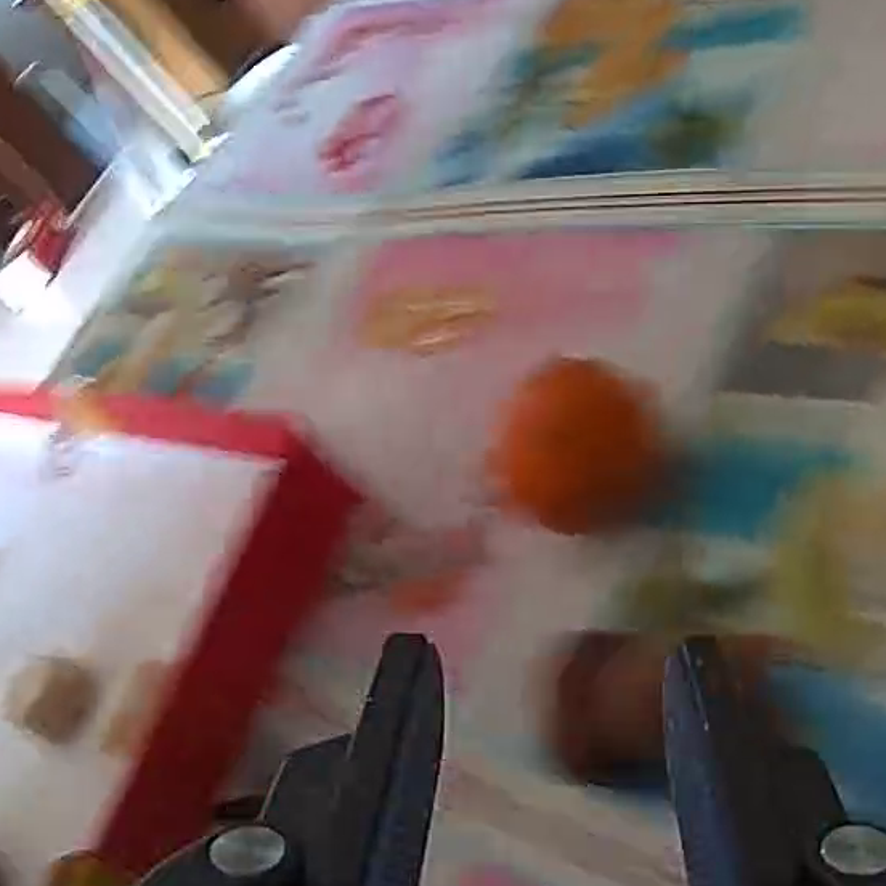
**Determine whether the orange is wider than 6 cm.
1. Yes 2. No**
2. No

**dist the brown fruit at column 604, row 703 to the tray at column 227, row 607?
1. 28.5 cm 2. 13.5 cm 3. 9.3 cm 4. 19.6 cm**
3. 9.3 cm

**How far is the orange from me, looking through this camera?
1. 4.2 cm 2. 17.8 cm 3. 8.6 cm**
2. 17.8 cm

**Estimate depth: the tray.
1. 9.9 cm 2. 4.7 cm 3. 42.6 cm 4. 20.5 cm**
4. 20.5 cm

